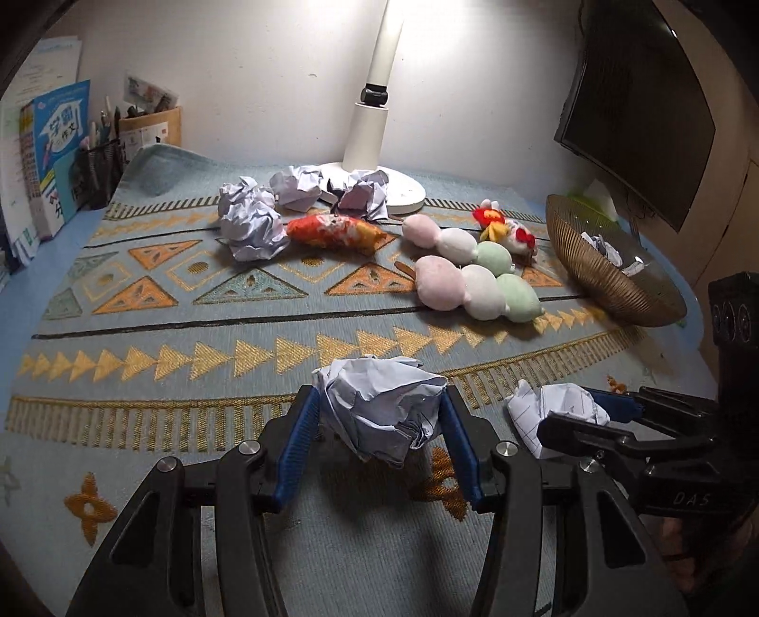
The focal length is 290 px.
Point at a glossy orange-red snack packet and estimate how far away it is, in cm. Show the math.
Location: (320, 230)
Edge pixels: (287, 224), (383, 239)
Apparent span = √((383 - 287)² + (239 - 224)²) = 97 px
Physical span ≈ 7.9 cm
Distance from the camera = focal length · physical span / apparent span = 290 · 7.9 / 97 = 23.6 cm
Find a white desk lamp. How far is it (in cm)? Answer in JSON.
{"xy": [407, 193], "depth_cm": 34.1}
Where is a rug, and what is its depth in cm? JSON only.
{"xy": [161, 345], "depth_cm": 15.0}
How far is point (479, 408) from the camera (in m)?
0.166
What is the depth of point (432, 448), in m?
0.143
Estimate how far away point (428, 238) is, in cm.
25.4
